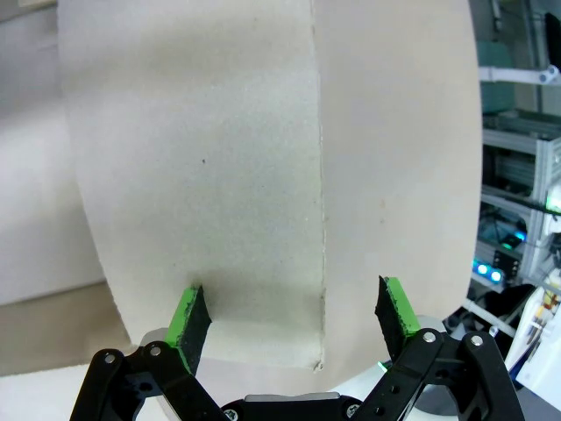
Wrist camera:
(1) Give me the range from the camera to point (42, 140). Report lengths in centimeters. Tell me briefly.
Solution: Point (42, 140) is at a depth of 19.6cm.
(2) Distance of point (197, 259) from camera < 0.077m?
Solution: Nope
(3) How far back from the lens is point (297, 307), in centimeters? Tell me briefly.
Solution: Measured from the camera, point (297, 307) is 14.1cm away.
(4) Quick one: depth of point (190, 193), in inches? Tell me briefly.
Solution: The camera is separated from point (190, 193) by 5.1in.
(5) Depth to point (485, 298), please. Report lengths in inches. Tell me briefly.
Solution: Point (485, 298) sits 63.1in from the camera.
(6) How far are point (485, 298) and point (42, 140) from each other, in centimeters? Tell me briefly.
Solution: A straight line from point (485, 298) to point (42, 140) would be 207.0cm long.
